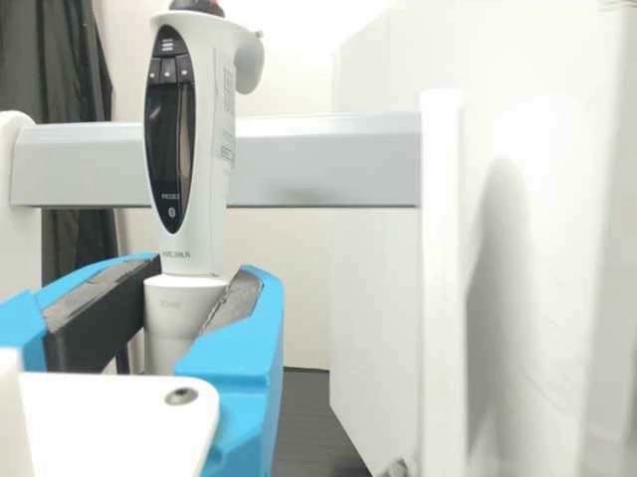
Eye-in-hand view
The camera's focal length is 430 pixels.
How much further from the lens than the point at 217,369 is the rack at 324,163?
About 6.4 inches.
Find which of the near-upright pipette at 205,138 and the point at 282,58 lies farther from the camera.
The point at 282,58.
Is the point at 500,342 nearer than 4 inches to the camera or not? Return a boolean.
False
